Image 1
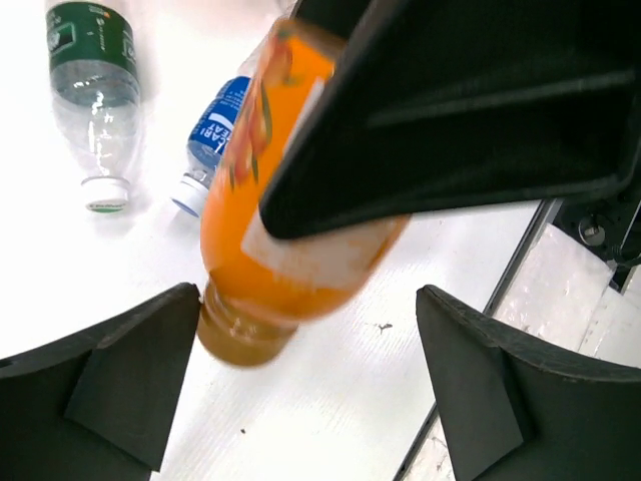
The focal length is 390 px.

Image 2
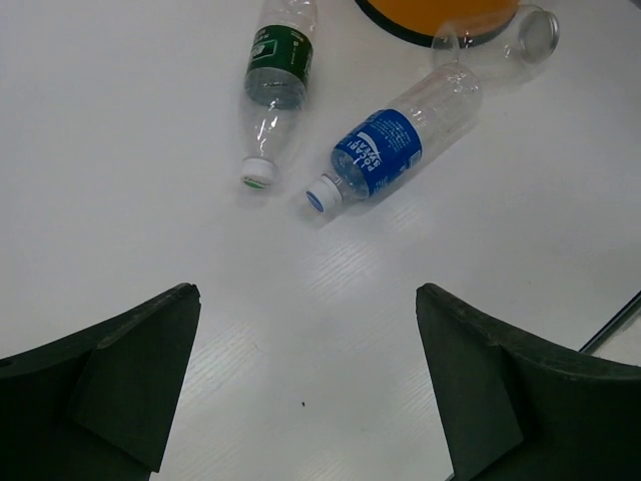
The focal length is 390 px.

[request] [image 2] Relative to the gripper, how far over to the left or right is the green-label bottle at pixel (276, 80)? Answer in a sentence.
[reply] The side-to-side move that centers the gripper on the green-label bottle at pixel (276, 80) is 1.5in to the left.
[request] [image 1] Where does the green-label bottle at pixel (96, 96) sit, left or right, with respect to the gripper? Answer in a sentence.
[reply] To reach the green-label bottle at pixel (96, 96), the hand has to go left.
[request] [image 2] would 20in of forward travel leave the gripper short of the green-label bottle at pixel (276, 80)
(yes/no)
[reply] No.
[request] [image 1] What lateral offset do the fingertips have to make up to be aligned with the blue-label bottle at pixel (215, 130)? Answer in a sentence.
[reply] Seen from the wrist camera, the blue-label bottle at pixel (215, 130) is offset from the fingertips by 3.0in to the left.
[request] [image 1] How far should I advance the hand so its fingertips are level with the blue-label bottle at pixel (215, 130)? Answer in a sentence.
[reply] Moving straight along its axis, the tool tip reaches the level of the blue-label bottle at pixel (215, 130) after 6.8in.
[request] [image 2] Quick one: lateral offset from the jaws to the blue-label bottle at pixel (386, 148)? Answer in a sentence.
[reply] The horizontal offset in the image from the tool tip to the blue-label bottle at pixel (386, 148) is 2.5in to the right.
